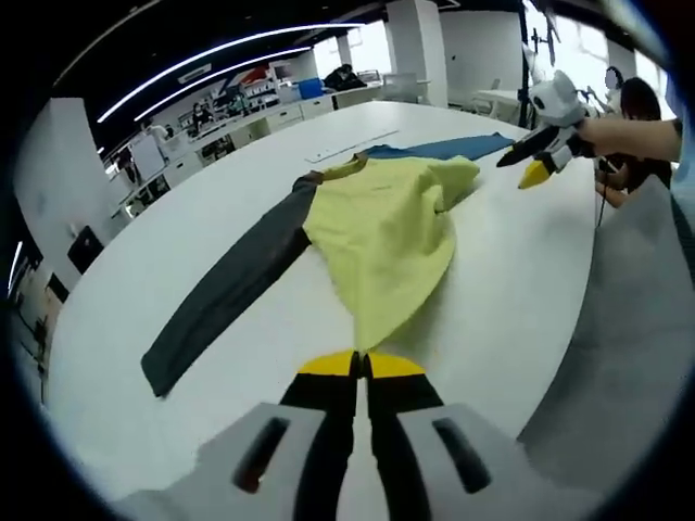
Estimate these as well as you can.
The straight-line distance between the white table at (163, 271) and the surface at (436, 340) is 46.2 cm.
The depth of the surface at (436, 340) is 18.1 cm.
As for the surface at (420, 152) and the white table at (163, 271), the farther away is the surface at (420, 152).
The distance between the lens and the surface at (441, 328) is 18.8 cm.
Relative to the camera, the surface at (432, 368) sits at a depth of 16.4 cm.
The depth of the surface at (273, 215) is 35.7 cm.
